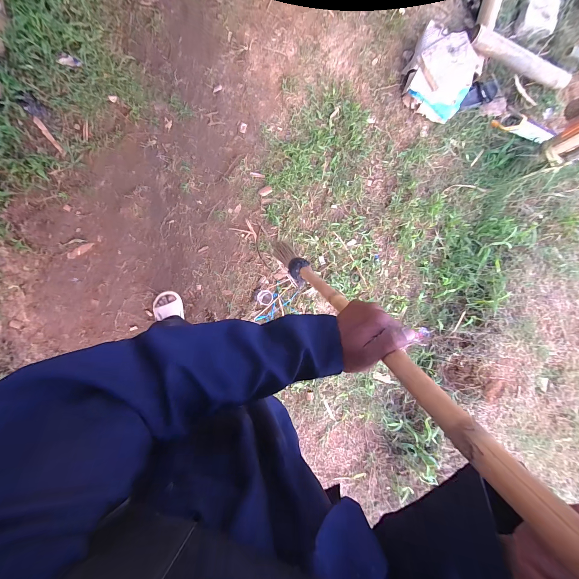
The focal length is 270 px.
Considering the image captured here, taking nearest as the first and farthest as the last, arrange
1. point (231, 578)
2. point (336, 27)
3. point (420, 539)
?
point (231, 578) → point (420, 539) → point (336, 27)

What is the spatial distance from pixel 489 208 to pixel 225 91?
1.403m

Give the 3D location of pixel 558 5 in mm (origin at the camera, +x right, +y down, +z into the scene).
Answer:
(1380, -1457, 1387)

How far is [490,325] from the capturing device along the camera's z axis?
4.109 ft

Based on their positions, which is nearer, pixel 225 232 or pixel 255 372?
pixel 255 372

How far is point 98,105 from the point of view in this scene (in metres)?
1.053

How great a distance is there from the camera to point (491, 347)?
1.248 m

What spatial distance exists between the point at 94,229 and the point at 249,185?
0.670 m

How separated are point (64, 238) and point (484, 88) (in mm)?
2110

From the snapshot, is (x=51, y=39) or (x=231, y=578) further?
(x=51, y=39)

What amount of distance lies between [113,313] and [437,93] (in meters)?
1.768

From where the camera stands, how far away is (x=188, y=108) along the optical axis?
1.144 meters

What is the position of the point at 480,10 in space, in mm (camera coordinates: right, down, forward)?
(956, -1393, 1349)

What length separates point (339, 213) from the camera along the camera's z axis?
1310mm

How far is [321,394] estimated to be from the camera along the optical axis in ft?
4.320

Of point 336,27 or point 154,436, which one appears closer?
point 154,436

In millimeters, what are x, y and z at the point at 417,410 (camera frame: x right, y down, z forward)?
(623, 588, 1316)

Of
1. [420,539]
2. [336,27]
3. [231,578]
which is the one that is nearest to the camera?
[231,578]

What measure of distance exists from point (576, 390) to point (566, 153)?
1112 mm

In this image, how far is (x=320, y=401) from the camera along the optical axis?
4.328 ft

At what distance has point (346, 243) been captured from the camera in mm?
1326

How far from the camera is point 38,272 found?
1049 millimetres

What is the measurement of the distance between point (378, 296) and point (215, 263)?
31.89 inches
